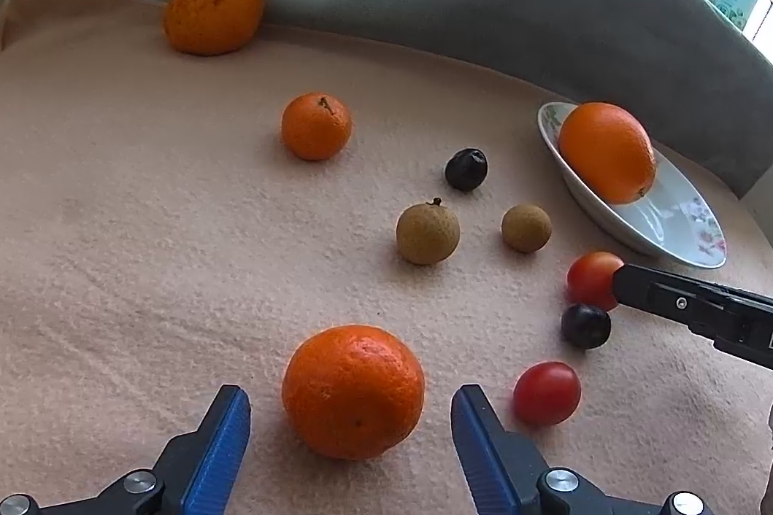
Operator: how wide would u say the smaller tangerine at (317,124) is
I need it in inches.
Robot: A gripper closing on the smaller tangerine at (317,124) needs an opening of about 1.4 in.
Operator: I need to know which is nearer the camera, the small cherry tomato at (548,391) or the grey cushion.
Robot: In this photo, of the small cherry tomato at (548,391) and the grey cushion, the one closer to the camera is the small cherry tomato.
